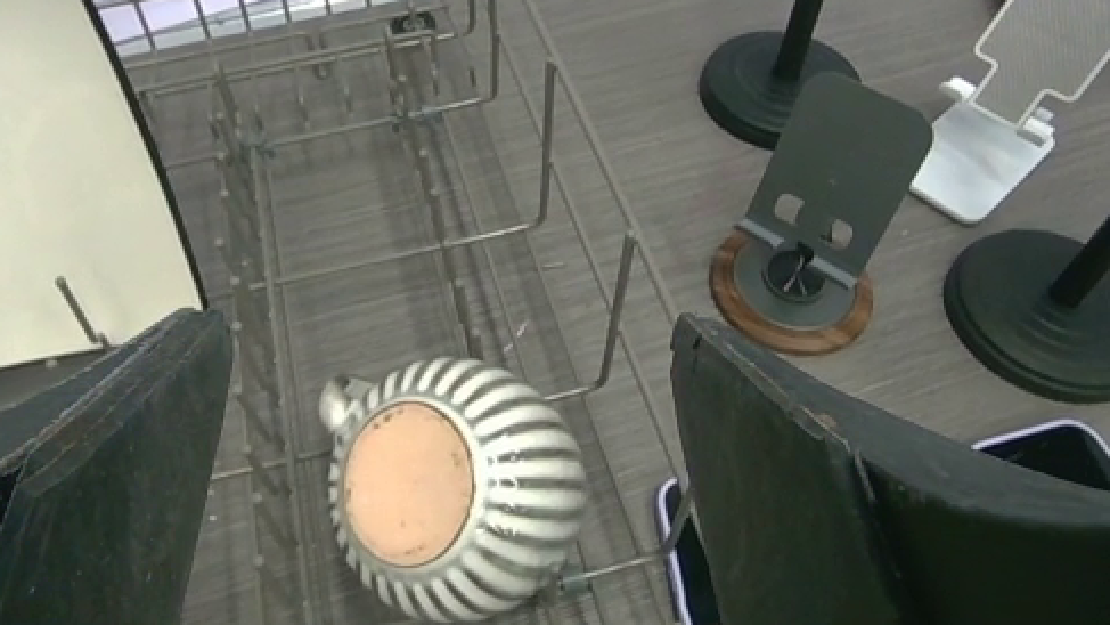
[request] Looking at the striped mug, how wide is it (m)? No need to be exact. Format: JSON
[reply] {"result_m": 0.10}
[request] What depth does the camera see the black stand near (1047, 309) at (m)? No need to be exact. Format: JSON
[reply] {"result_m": 0.49}
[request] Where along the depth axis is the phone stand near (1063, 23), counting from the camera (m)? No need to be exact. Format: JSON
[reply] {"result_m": 0.52}
